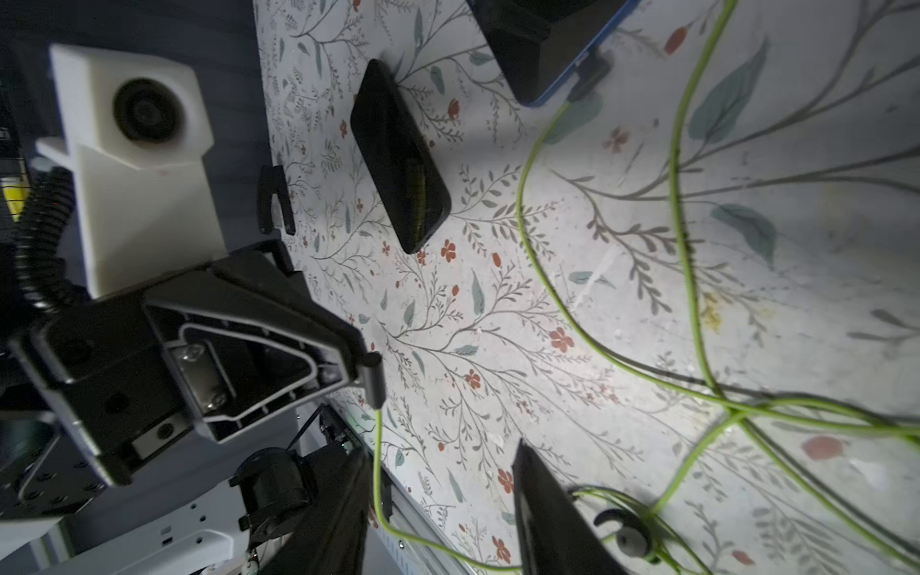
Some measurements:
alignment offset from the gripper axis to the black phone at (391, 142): Left: 48 millimetres, up: 65 millimetres.
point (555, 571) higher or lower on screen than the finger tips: Lower.
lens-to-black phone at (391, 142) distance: 270 millimetres.
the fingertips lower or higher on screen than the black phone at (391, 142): Lower.
